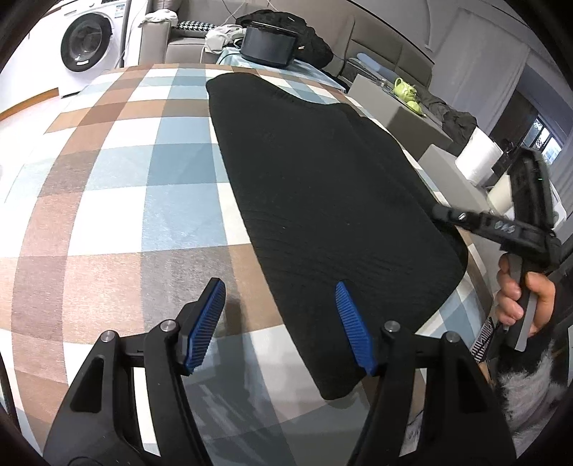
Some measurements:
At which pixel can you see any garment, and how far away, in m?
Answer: [322, 179], 0.263 m
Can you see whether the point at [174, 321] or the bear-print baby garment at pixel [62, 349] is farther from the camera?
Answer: not in this picture
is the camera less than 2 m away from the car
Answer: car not found
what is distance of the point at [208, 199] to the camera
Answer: 0.211 m
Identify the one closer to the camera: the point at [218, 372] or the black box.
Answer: the point at [218, 372]
